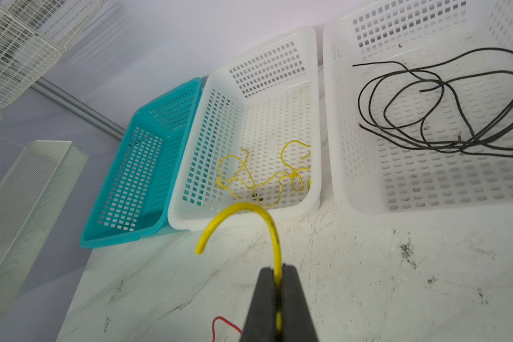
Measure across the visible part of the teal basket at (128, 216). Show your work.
Actual size ~ 35.4 cm
Edge pixels: (125, 242), (195, 78)
Size in the image = sqrt((195 - 125)**2 + (242 - 78)**2) = 178 px
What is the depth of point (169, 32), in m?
0.523
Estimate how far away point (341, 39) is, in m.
0.431
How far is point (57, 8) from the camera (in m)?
0.472
